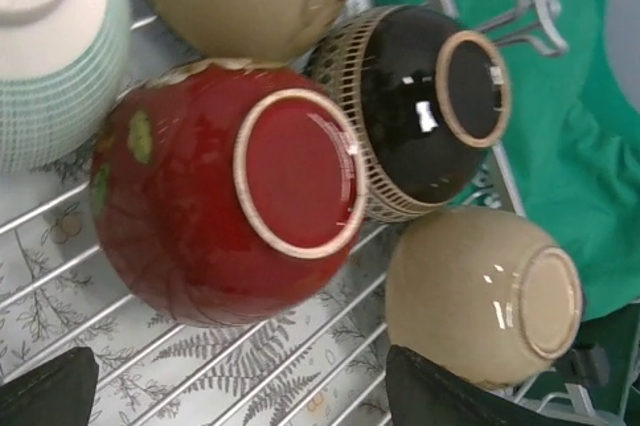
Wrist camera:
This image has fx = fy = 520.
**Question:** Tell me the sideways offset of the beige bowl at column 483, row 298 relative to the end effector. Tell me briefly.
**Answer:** Best guess: 4.7 inches right.

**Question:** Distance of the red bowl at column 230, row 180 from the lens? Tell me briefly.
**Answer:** Estimated at 6.6 inches.

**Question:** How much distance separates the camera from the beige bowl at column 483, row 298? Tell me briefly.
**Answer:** Approximately 10.1 inches.

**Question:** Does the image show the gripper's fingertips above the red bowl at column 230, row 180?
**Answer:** No.

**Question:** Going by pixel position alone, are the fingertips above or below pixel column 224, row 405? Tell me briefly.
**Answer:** In the shot, the fingertips are above pixel column 224, row 405.

